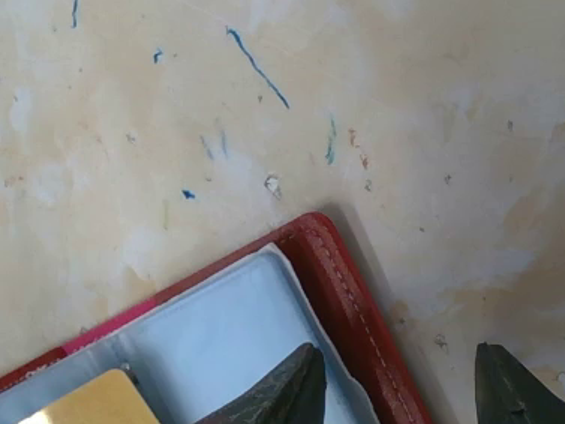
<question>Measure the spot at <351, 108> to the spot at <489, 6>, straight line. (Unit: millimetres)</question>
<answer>38</answer>
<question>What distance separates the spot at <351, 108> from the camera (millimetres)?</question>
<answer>152</answer>
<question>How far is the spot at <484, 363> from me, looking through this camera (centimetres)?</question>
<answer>12.6</answer>
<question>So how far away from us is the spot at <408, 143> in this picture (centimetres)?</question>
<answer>14.7</answer>
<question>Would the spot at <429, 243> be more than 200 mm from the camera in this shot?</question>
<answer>no</answer>
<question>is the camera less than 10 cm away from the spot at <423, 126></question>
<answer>no</answer>
